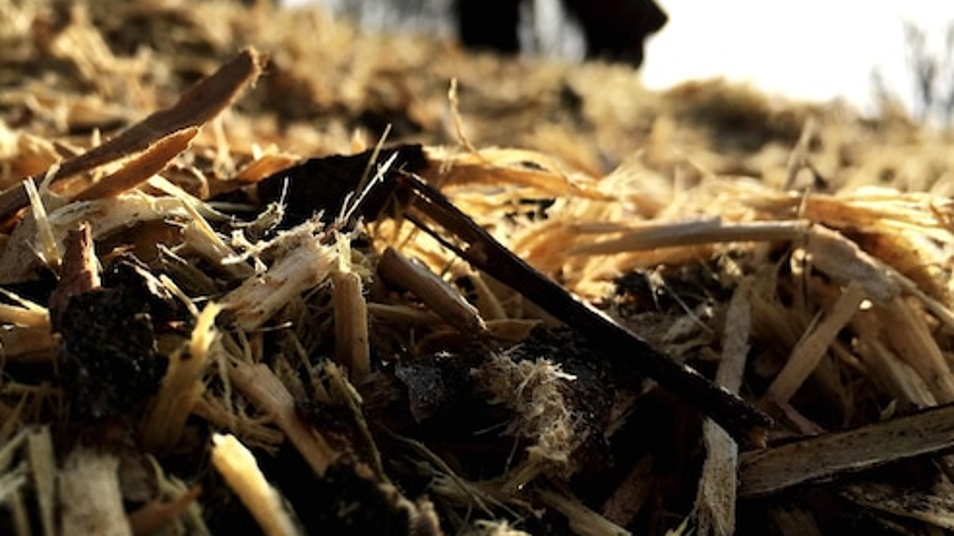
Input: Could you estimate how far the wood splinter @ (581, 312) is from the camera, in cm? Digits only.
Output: 28.3
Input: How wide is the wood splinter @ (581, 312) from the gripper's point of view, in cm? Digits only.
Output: 0.5
